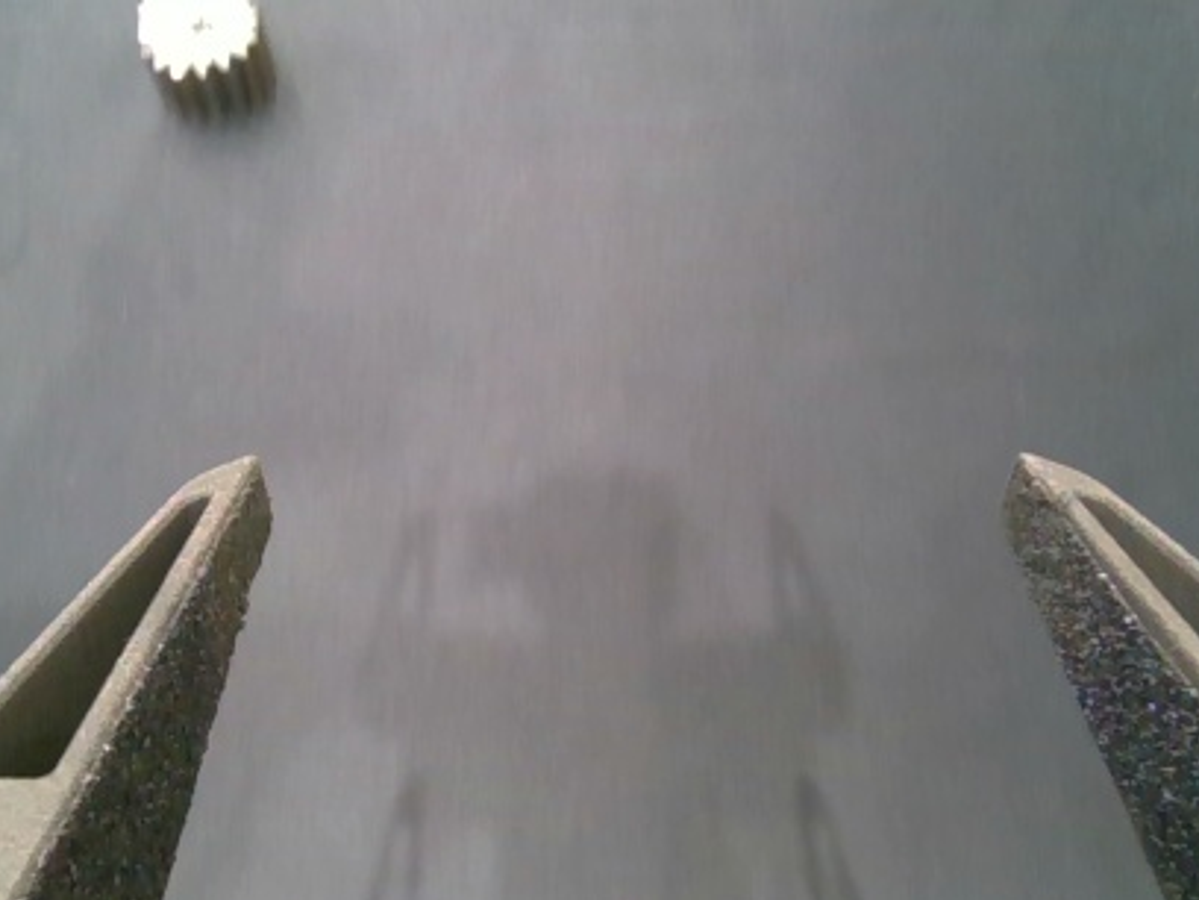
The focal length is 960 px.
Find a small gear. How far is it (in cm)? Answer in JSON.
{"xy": [218, 83], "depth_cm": 33.8}
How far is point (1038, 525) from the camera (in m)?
0.117
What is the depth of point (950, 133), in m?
0.343
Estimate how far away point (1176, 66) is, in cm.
35.7
